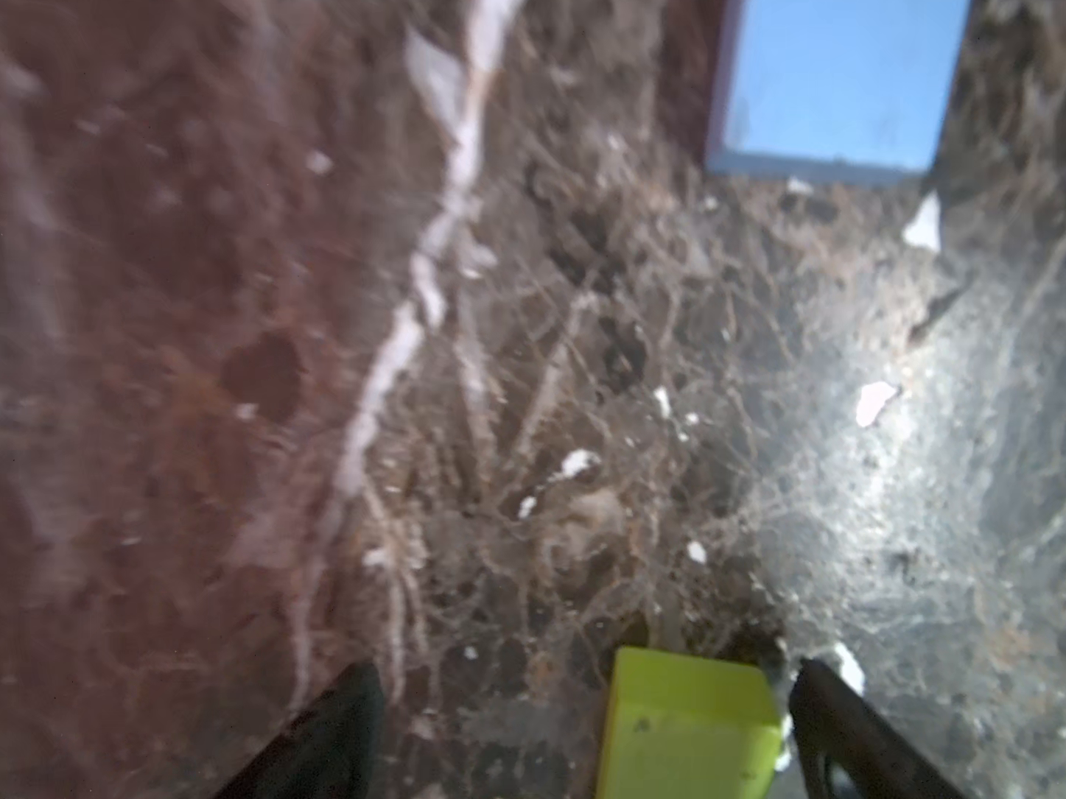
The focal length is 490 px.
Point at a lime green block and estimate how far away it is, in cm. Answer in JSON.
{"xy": [692, 744], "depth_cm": 8.7}
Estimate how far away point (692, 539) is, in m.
0.096
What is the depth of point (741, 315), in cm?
8.6
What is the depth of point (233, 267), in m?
0.090
